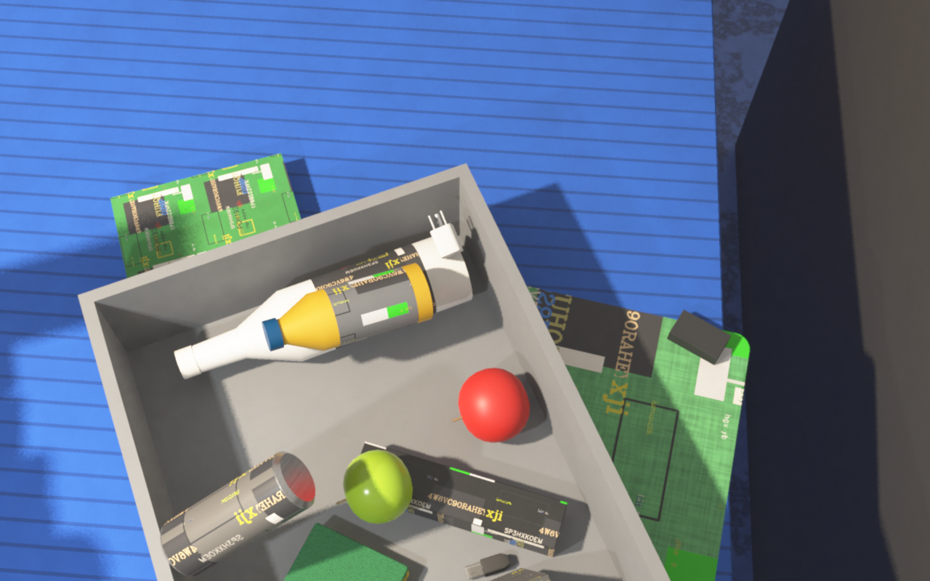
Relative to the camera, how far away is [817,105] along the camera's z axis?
1759mm

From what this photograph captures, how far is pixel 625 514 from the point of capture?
38.14 inches

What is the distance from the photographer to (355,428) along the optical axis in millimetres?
1128

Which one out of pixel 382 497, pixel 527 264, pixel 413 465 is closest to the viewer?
pixel 382 497

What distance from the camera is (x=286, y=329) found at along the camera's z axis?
3.435 ft

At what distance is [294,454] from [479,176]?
381 mm

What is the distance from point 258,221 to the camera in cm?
120.8

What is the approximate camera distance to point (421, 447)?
1.120 m

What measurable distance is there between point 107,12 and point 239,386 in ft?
1.777

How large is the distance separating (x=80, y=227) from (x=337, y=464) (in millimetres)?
406

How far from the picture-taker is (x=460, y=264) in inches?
44.62

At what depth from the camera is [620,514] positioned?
974 mm

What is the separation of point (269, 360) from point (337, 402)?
86 mm

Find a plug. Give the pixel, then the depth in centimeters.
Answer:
(488,566), 105.1 centimeters

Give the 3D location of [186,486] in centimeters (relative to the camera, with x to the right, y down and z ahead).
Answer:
(-27.4, 19.3, 110.1)

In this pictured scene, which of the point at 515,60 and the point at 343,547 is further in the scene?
the point at 515,60

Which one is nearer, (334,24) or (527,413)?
(527,413)

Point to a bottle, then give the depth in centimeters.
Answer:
[353,311], 105.0 centimeters

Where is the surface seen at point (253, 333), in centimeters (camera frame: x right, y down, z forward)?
(-21.0, 4.3, 111.1)
